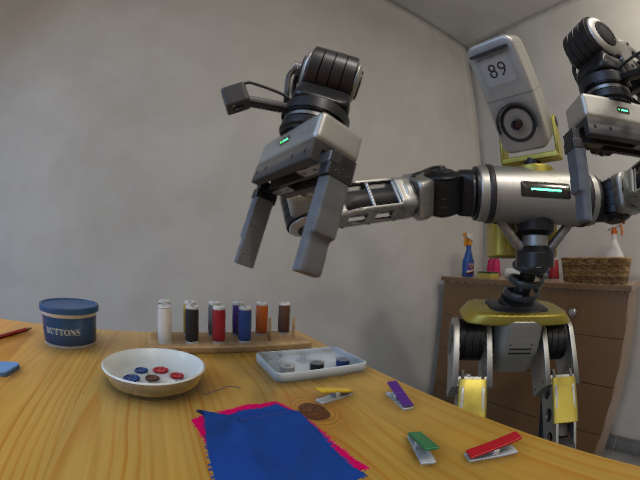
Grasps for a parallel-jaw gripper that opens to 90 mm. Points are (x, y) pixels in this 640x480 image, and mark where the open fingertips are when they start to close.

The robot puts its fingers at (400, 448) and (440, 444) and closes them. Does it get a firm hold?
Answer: Yes

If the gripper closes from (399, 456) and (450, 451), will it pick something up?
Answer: Yes

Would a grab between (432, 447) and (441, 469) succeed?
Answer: No

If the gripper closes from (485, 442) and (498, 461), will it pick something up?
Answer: Yes

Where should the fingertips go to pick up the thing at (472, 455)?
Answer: [[484, 441], [501, 462]]

